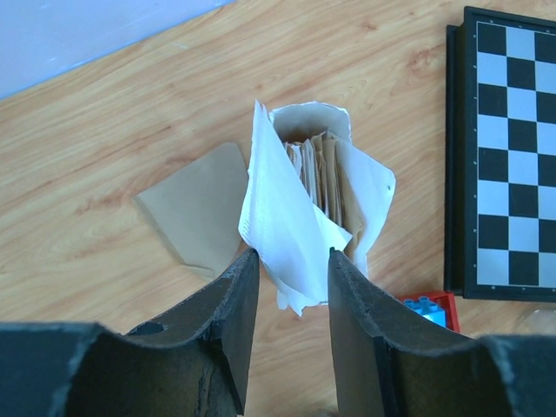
(1) tcp to the black-and-white chessboard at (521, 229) along the approach axis, how far
[cm] Digits only.
Solution: 15.2
(2) Left or right of the claw is the black-and-white chessboard?
Solution: right
